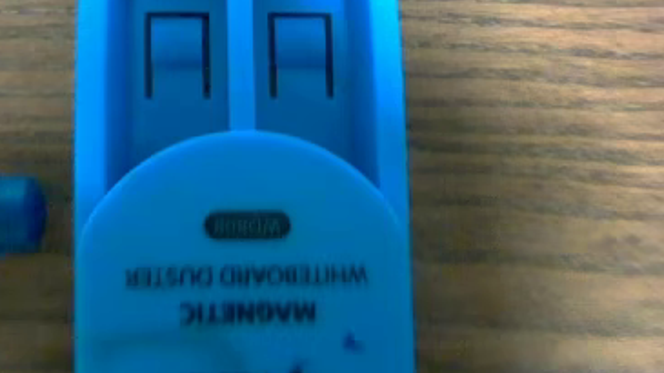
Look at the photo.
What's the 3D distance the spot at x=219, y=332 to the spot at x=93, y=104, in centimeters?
3.9 centimeters
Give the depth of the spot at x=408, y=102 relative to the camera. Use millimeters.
124 millimeters
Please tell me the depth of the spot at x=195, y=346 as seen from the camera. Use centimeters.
7.7 centimeters
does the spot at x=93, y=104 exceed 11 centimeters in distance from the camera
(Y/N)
N
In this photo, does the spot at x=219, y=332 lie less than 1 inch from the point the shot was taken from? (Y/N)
N
